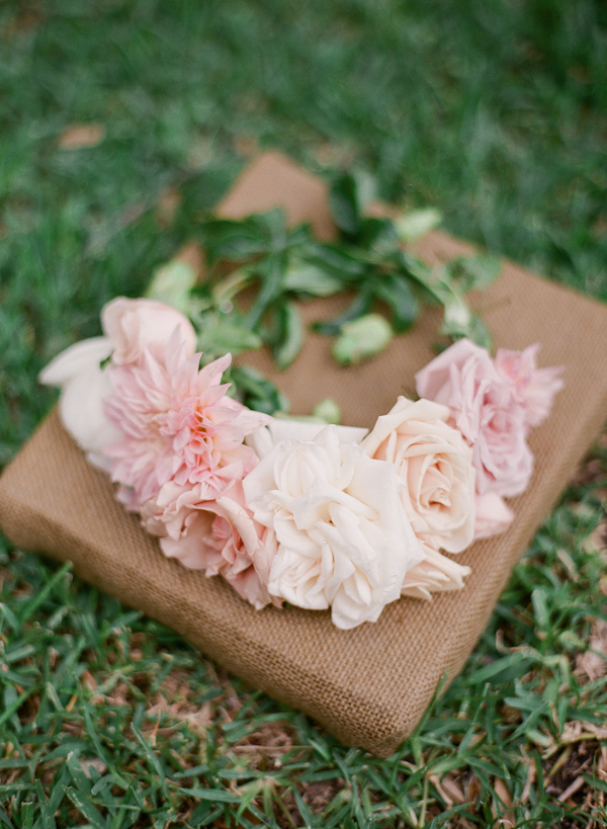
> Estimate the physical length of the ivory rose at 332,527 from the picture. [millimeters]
It comes to about 86 millimetres.
